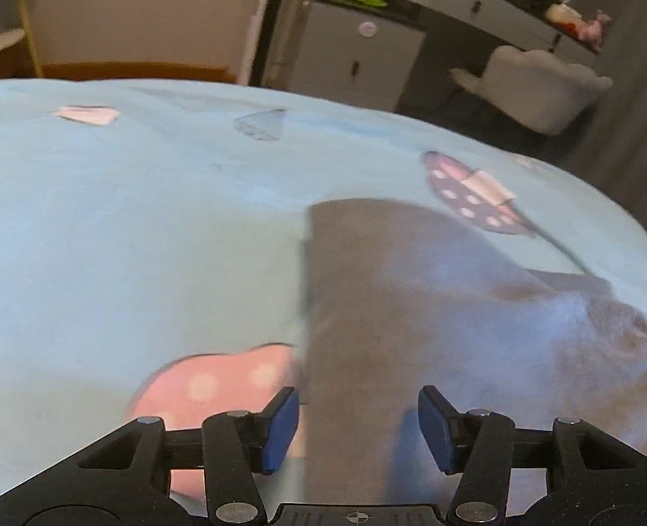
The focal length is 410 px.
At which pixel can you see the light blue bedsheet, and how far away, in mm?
[82,241], 259 mm

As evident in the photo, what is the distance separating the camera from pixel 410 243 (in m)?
0.246

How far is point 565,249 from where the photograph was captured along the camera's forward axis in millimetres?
431

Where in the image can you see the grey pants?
(409, 312)

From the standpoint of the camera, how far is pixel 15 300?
8.39 inches

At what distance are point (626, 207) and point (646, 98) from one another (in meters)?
0.436

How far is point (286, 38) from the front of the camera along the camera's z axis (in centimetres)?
127.0

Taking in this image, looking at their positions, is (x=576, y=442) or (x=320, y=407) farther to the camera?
(x=320, y=407)

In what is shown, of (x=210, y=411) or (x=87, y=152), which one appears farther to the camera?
(x=87, y=152)

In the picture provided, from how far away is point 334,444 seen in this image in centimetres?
16.6

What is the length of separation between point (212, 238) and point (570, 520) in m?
0.281

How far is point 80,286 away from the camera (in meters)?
0.235

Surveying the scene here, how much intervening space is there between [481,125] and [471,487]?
1.684 meters

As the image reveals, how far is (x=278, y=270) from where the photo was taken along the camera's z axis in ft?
0.944

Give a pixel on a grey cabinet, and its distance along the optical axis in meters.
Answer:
[360, 57], 1.236 meters

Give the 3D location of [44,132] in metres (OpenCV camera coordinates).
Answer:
(-0.288, -0.139, 0.328)

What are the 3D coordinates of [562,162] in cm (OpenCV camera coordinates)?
(98.3, -44.3, 144.5)

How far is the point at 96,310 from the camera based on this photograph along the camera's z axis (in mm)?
228

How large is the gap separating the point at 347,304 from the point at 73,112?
1.216ft

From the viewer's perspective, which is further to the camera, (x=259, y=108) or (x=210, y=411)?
(x=259, y=108)
